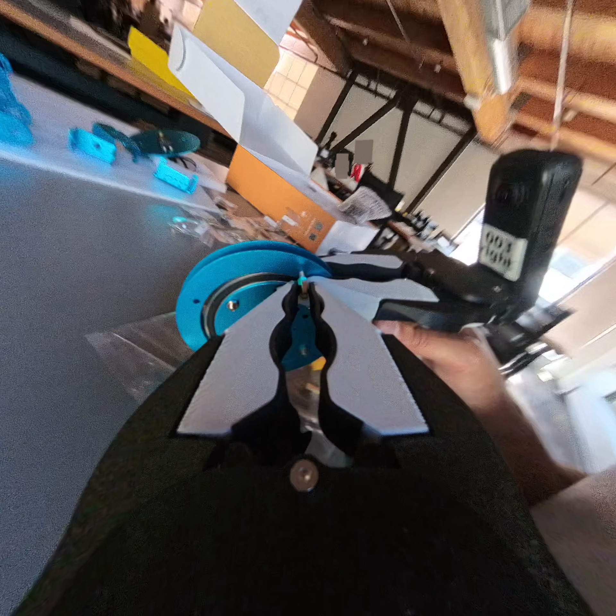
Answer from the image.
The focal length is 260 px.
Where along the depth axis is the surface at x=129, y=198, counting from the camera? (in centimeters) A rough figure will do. Seen from the camera, the surface at x=129, y=198 lies at a depth of 33 cm.
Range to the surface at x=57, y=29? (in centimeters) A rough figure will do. The camera's distance to the surface at x=57, y=29 comes out to 79 cm.
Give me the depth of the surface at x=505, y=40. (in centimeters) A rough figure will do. The z-distance from the camera to the surface at x=505, y=40 is 283 cm.
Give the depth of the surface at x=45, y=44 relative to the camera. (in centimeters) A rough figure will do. The camera's distance to the surface at x=45, y=44 comes out to 84 cm.
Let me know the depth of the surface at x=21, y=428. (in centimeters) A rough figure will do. From the look of it, the surface at x=21, y=428 is 13 cm from the camera.
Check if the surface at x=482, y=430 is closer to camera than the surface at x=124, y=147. yep
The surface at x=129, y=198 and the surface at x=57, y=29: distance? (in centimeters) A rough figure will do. The distance separating the surface at x=129, y=198 and the surface at x=57, y=29 is roughly 100 cm.
